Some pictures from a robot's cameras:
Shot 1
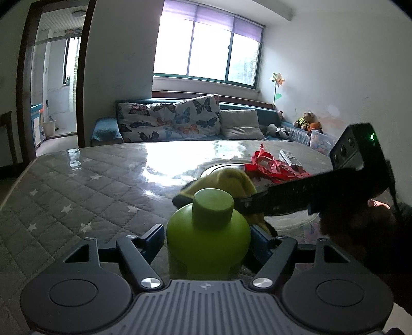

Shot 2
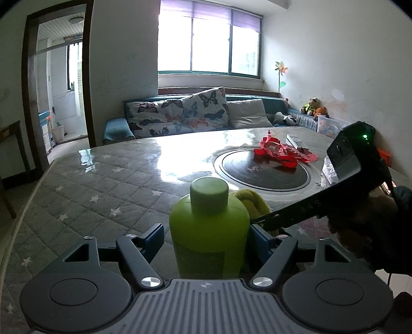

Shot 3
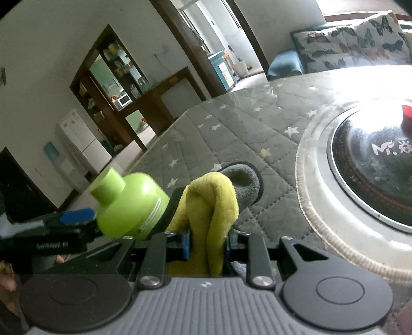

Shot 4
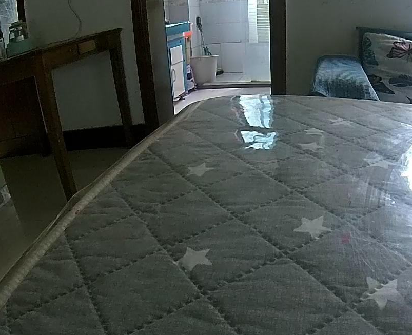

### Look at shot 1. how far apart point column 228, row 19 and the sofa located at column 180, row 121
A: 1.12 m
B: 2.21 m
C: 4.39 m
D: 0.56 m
B: 2.21 m

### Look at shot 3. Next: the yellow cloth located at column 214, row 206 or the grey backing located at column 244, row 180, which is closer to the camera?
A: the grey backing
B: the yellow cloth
B: the yellow cloth

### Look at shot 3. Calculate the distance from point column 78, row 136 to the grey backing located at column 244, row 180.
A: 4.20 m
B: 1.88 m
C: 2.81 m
A: 4.20 m

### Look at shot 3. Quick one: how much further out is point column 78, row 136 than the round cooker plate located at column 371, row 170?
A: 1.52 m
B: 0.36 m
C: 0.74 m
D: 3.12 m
D: 3.12 m

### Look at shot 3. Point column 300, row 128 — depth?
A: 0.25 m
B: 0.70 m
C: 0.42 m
A: 0.25 m

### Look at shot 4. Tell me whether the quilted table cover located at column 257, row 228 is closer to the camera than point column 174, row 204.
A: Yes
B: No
A: Yes

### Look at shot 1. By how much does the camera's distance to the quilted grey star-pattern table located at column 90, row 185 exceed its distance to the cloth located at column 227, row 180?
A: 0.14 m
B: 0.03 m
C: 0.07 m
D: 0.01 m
A: 0.14 m

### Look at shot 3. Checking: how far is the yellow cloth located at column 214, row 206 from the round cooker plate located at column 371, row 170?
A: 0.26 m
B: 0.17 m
B: 0.17 m

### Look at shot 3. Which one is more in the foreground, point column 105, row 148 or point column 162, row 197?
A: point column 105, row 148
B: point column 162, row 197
B: point column 162, row 197

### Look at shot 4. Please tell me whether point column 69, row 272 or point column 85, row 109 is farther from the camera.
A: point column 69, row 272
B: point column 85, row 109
B: point column 85, row 109

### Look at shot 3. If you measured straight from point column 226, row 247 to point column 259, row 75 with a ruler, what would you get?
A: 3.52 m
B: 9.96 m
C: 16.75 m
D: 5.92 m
A: 3.52 m

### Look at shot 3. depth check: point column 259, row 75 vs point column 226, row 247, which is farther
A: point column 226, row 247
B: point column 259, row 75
B: point column 259, row 75

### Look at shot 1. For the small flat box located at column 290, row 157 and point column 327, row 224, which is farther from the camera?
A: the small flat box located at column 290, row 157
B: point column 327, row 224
A: the small flat box located at column 290, row 157

